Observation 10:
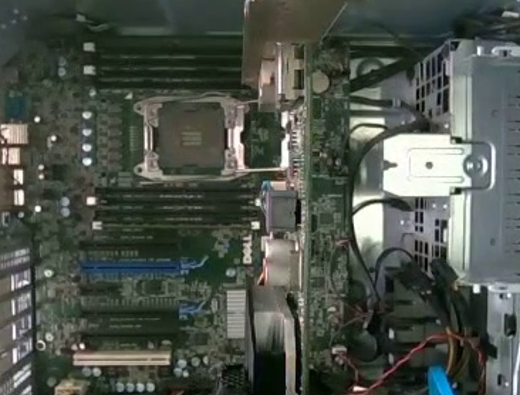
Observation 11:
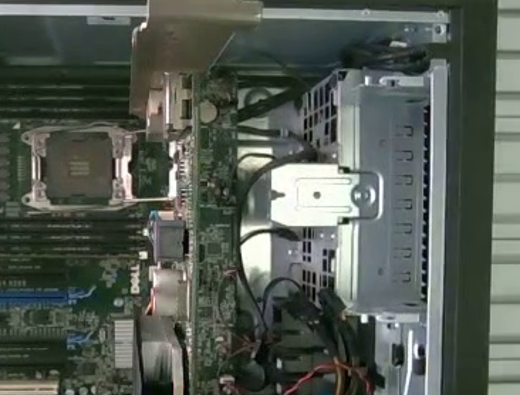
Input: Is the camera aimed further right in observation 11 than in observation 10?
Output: yes
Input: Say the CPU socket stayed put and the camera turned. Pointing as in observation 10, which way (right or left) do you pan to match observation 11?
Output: right
